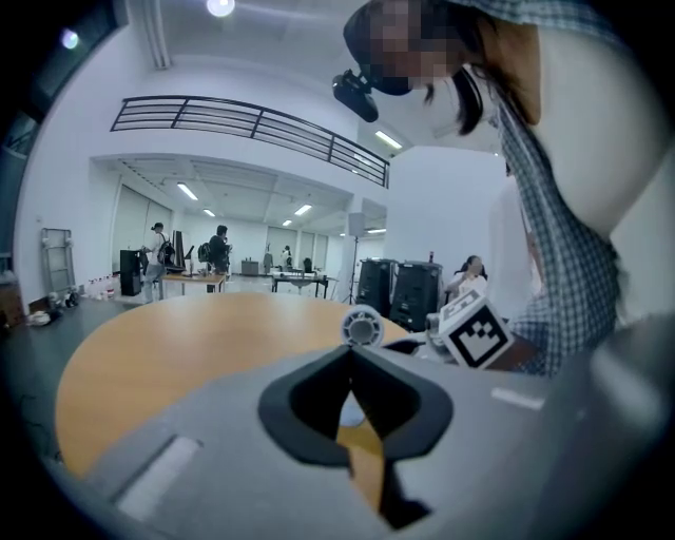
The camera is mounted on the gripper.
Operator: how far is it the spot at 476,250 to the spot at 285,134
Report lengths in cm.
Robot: Approx. 334 centimetres
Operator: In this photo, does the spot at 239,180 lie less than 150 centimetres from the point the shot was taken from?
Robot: No
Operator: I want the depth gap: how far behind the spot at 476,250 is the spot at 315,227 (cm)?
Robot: Approx. 290 centimetres
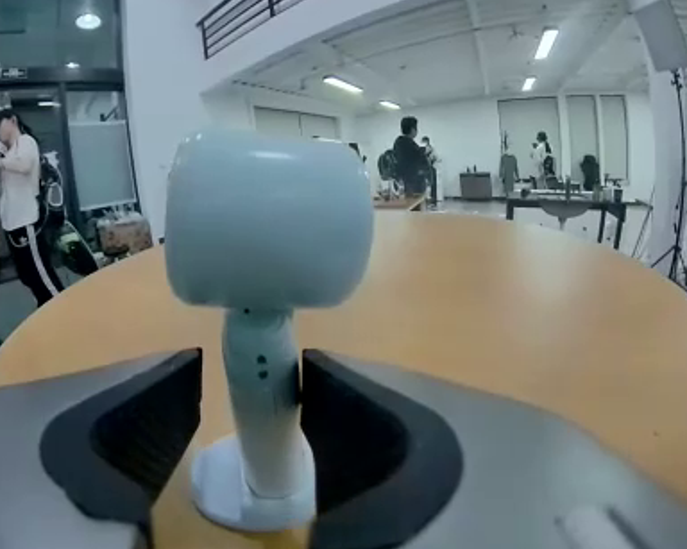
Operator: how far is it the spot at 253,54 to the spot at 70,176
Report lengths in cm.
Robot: Approx. 264 centimetres
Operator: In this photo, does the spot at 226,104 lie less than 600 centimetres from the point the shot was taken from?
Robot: Yes
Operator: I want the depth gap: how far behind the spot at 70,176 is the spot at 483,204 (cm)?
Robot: Approx. 271 centimetres
